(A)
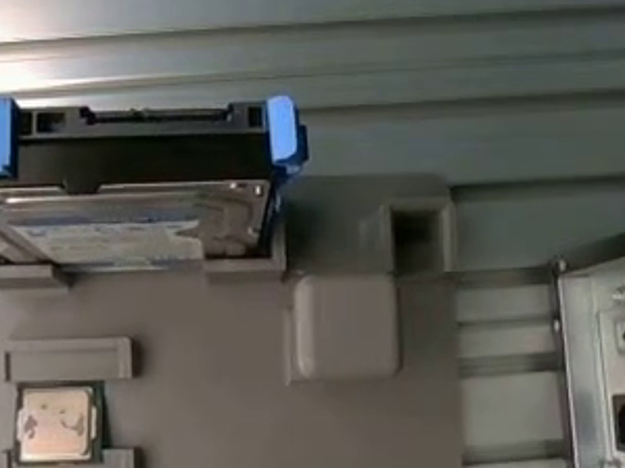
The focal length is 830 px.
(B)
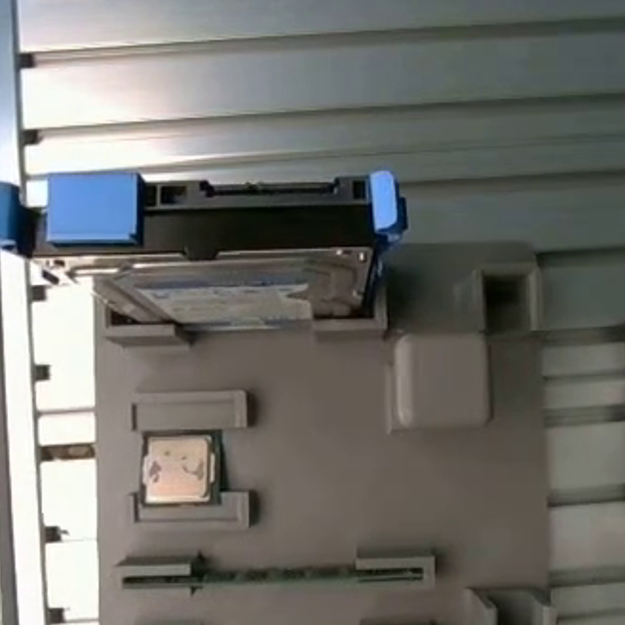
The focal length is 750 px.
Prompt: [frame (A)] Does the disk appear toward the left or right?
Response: left

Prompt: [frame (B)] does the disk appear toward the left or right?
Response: left

